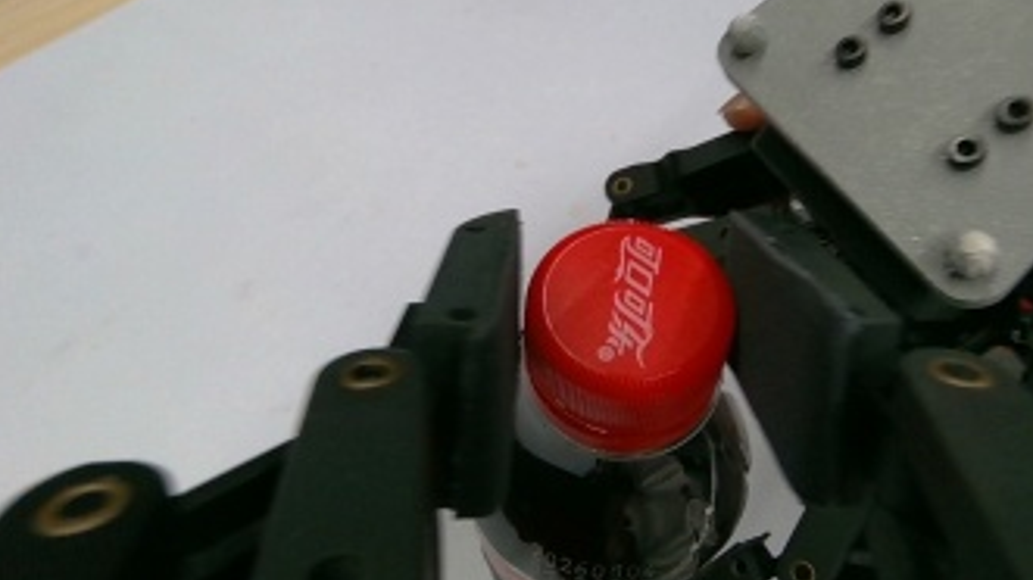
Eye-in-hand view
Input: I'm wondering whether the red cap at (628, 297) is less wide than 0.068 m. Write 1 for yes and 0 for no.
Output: 1
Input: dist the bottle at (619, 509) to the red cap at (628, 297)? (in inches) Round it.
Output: 2 in.
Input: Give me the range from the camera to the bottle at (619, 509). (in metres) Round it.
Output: 0.13 m.
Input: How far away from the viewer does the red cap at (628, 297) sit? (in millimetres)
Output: 94 mm.
